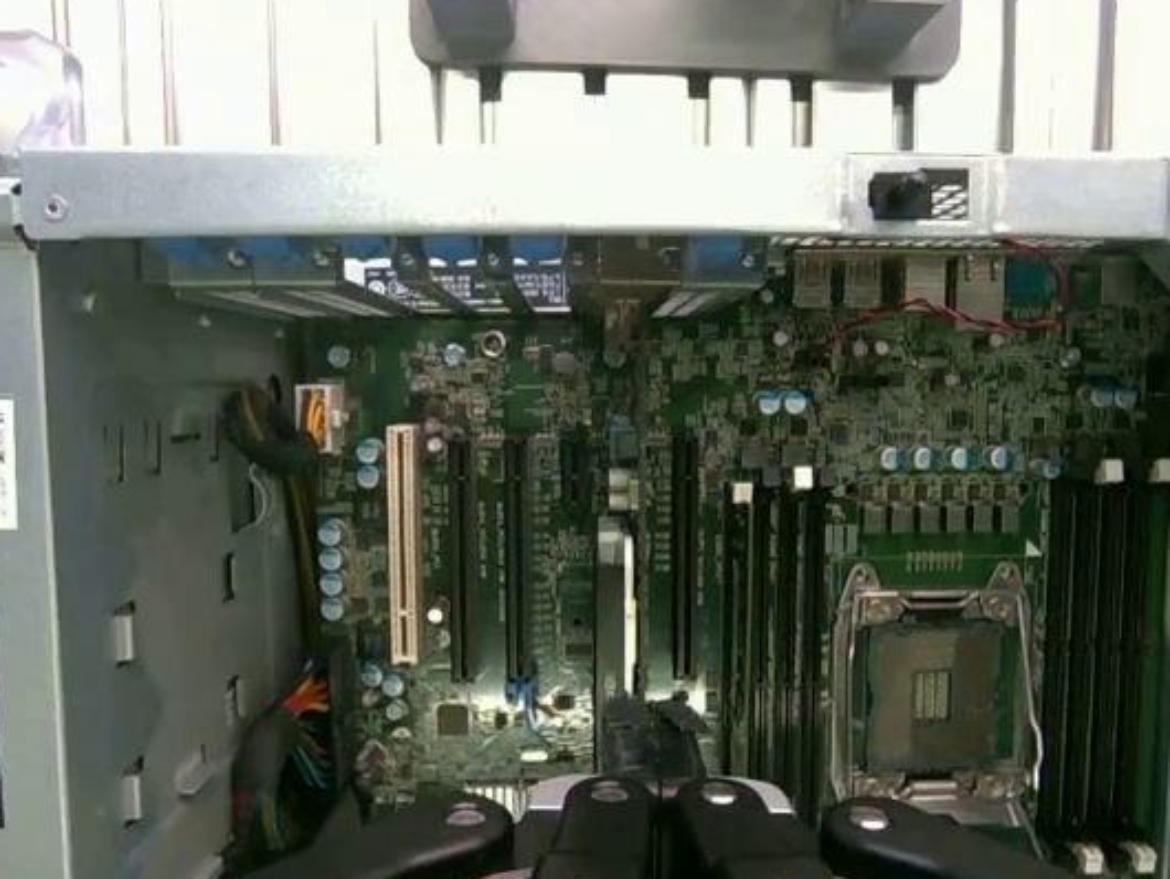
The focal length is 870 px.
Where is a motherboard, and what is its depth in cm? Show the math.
Position in the image: (789, 515)
Edge pixels: (319, 494), (1148, 565)
Size in the image = sqrt((1148 - 319)^2 + (565 - 494)^2) = 832 px
True size ≈ 31.2 cm
Distance = focal length * true size / size in the image = 870 * 31.2 / 832 = 32.6 cm
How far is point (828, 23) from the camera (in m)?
0.325
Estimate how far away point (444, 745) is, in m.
0.326
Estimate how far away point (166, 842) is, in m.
0.220
